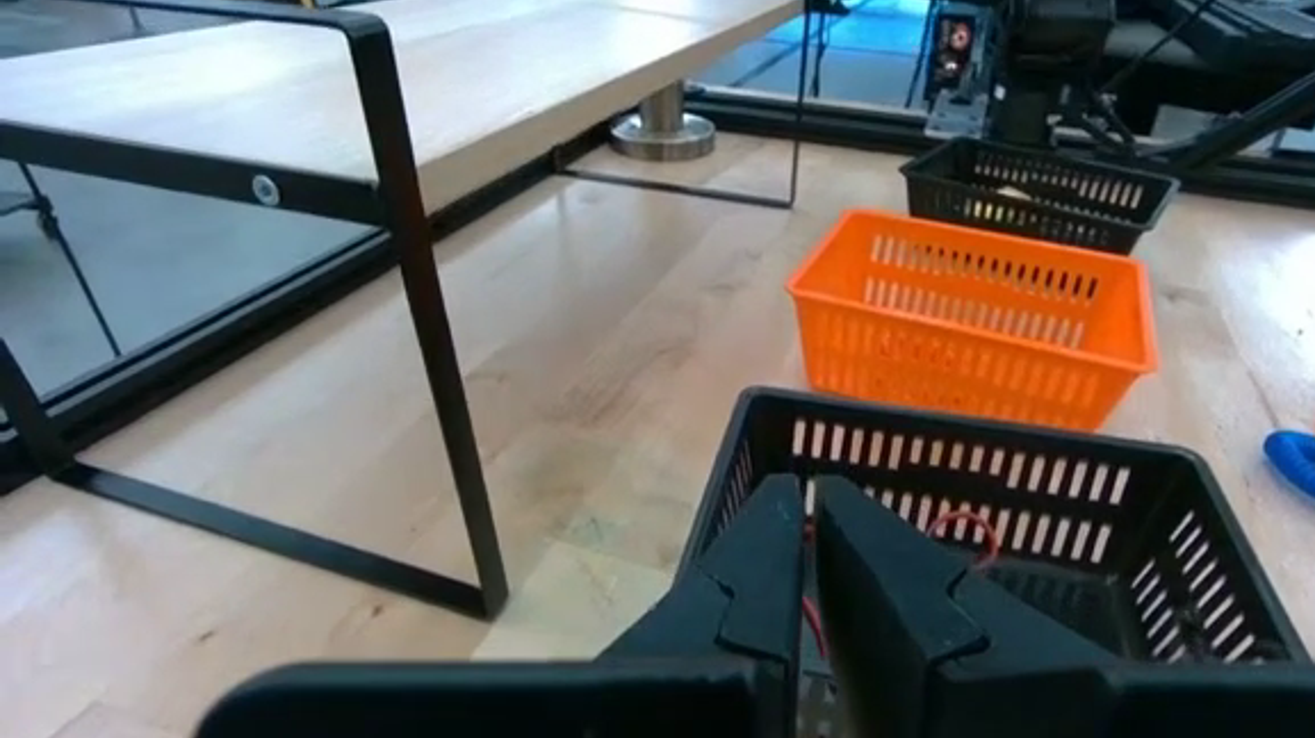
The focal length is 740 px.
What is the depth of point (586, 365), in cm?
37.8
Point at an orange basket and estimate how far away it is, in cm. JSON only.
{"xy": [1006, 349], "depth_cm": 29.9}
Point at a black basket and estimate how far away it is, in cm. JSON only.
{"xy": [1126, 556], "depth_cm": 25.7}
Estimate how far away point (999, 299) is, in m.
0.395
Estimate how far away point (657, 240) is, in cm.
51.1
